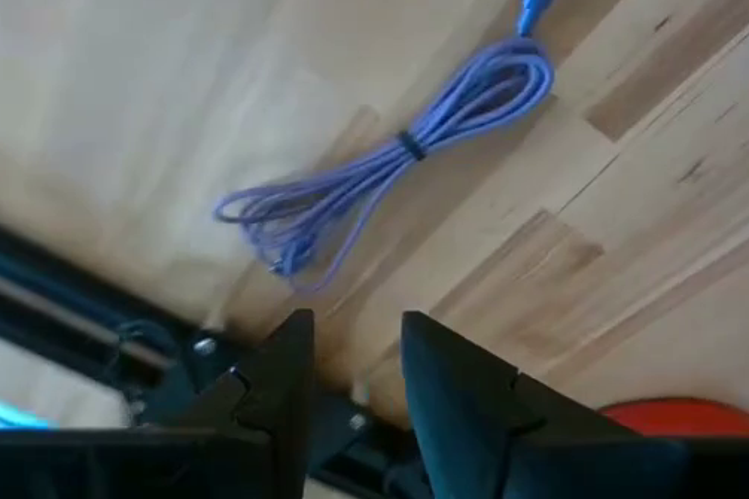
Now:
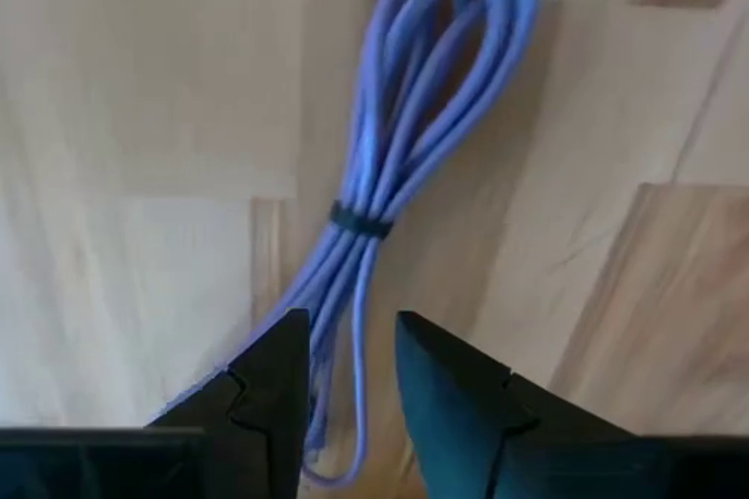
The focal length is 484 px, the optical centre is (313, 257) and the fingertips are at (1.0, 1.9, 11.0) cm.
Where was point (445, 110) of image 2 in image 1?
[484, 117]
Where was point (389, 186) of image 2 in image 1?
[438, 137]
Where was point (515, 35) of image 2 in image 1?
[532, 98]
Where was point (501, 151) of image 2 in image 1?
[493, 153]
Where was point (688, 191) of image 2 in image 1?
[560, 224]
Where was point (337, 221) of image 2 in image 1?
[402, 139]
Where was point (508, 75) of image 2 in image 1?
[519, 116]
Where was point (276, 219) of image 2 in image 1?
[368, 122]
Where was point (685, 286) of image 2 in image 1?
[533, 277]
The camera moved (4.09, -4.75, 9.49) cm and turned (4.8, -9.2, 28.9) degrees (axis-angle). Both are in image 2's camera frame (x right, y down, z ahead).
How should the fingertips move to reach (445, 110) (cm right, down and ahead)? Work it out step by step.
Match in image 1: (484, 117)
Lens distortion: small
Without the rotation = (484, 117) rotated by (-4.8, 9.2, -28.9) degrees = (483, 66)
Shift in y = 66 − 110 = -44 px
Pixels from centre = 66 − 257 = -191 px
Depth = (focal length × move down − pixels from centre × move ahead) / shift = (484 × (-4.75) − (-191) × 9.49) / (-44) = (-2299 − (-1812.59)) / (-44) = -486.41 / (-44) = 11.1 cm
Right of the camera = (x − centre x) × depth / focal length = (445 − 313) × 11.1 / 484 = 3.0 cm
Down from the camera = (y − centre y) × depth / focal length = (110 − 257) × 11.1 / 484 = -3.4 cm
Offset = (right, down, depth) − fingertips = (3.0, -3.4, 11.1) − (1.0, 1.9, 11.0) = (2.0, -5.3, 0.1) cm
Would closing now pinch that exact spot? no
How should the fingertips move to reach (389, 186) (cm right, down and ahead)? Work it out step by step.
Match in image 1: (438, 137)
Lens distortion: small
Without the rotation = (438, 137) rotated by (-4.8, 9.2, -28.9) degrees = (451, 108)
Shift in y = 108 − 186 = -78 px
Pixels from centre = 108 − 257 = -149 px
Depth = (focal length × move down − pixels from centre × move ahead) / shift = (484 × (-4.75) − (-149) × 9.49) / (-78) = (-2299 − (-1414.01)) / (-78) = -884.99 / (-78) = 11.3 cm
Right of the camera = (x − centre x) × depth / focal length = (389 − 313) × 11.3 / 484 = 1.8 cm
Down from the camera = (y − centre y) × depth / focal length = (186 − 257) × 11.3 / 484 = -1.7 cm
Offset = (right, down, depth) − fingertips = (1.8, -1.7, 11.3) − (1.0, 1.9, 11.0) = (0.8, -3.6, 0.3) cm
Would closing now pinch that exact spot? no
